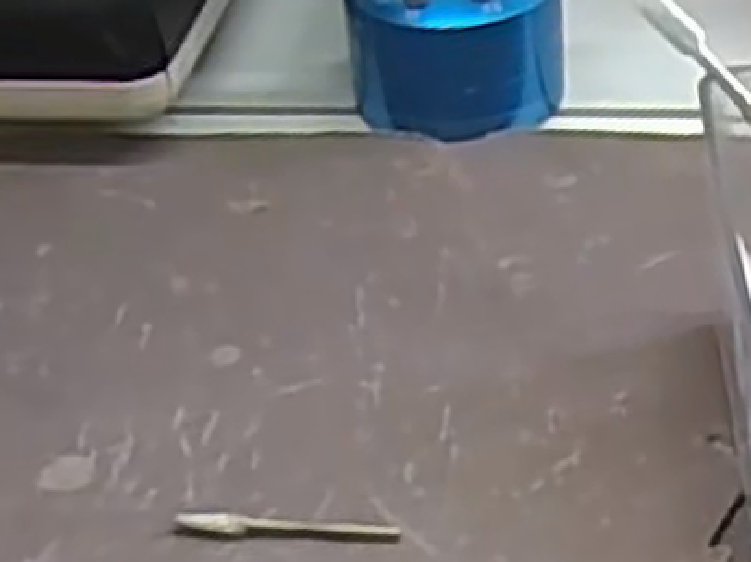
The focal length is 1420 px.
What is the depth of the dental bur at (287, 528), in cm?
27.5
